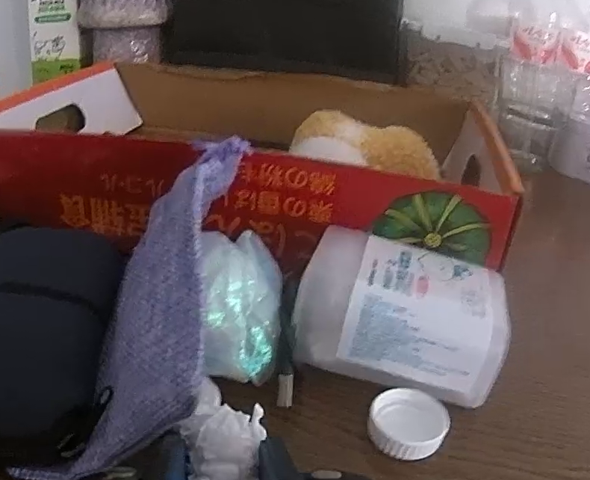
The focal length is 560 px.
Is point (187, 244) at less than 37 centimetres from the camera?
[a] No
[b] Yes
b

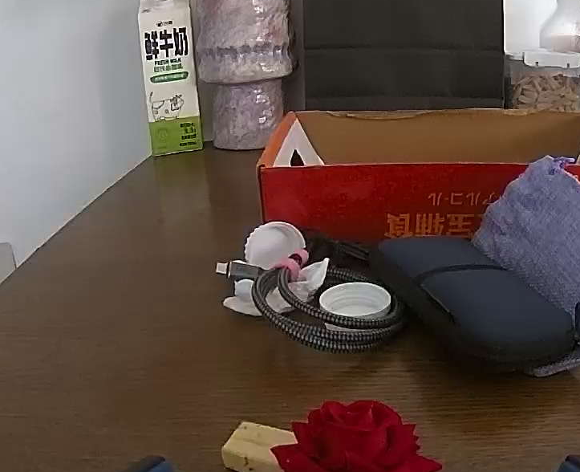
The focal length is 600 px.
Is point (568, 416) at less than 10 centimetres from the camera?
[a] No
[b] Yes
a

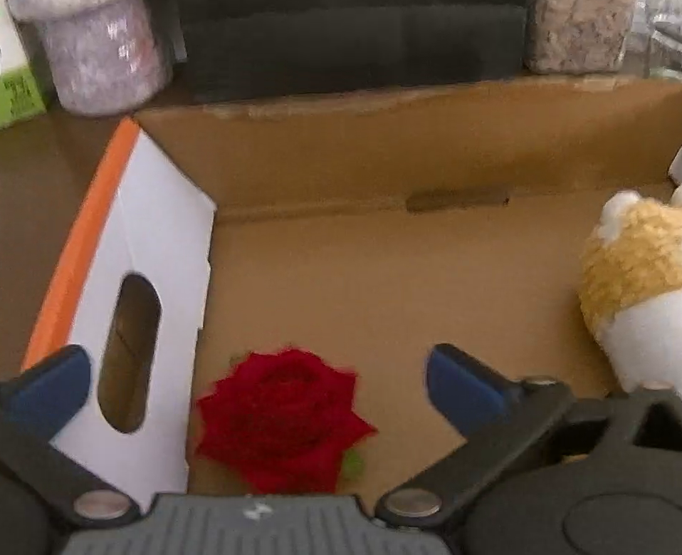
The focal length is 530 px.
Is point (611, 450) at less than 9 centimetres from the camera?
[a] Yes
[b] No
a

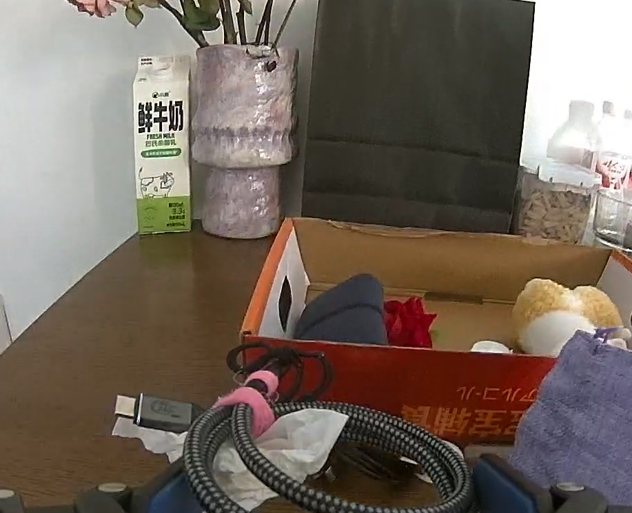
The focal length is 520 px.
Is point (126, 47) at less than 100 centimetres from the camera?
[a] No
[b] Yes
b

